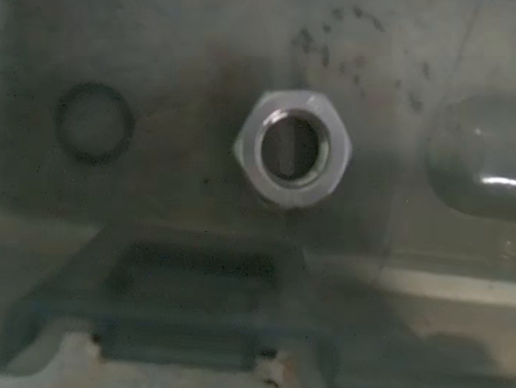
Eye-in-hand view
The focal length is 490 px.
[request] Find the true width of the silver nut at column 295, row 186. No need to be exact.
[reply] 2 cm
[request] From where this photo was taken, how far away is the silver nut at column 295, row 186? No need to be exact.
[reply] 10 cm
